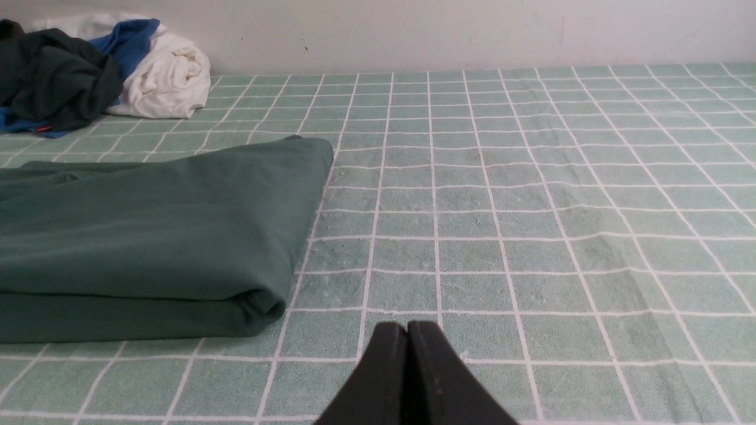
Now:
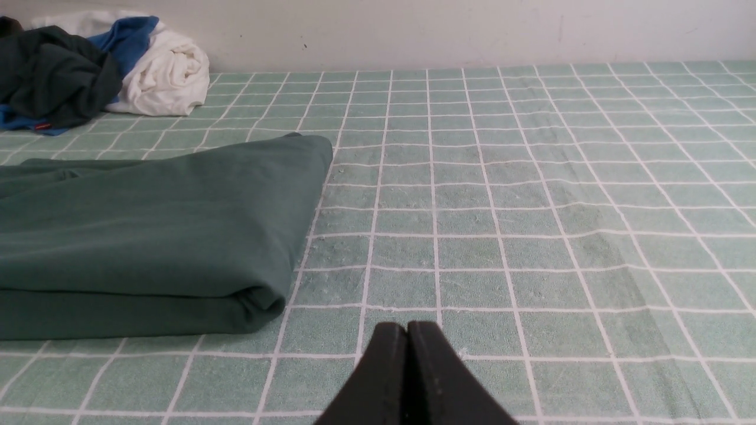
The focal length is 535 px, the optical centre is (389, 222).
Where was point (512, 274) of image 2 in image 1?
[514, 277]
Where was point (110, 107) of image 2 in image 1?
[111, 110]
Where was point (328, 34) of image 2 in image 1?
[329, 37]
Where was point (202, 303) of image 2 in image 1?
[202, 306]
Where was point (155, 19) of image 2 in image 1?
[156, 21]
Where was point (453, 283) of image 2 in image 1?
[454, 286]
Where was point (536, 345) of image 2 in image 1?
[538, 349]
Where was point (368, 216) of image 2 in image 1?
[369, 218]
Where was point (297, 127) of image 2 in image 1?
[298, 130]
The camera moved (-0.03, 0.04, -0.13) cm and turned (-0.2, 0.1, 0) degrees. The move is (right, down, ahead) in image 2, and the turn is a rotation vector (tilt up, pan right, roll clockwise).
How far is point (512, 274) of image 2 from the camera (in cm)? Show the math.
In image 1: (514, 277)
Lens distortion: small
With the camera's turn undone = (514, 277) rotated by (0.2, -0.1, 0) degrees = (513, 275)
Shift in x = 513 − 512 = 1 px, too small to triangulate
Estimated depth ≈ 38.1 cm
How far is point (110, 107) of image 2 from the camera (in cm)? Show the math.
In image 1: (111, 110)
Lens distortion: small
With the camera's turn undone = (111, 110) rotated by (0.2, -0.1, 0) degrees = (110, 108)
Shift in y = 108 − 107 = 1 px, too small to triangulate
Estimated depth ≈ 67.0 cm
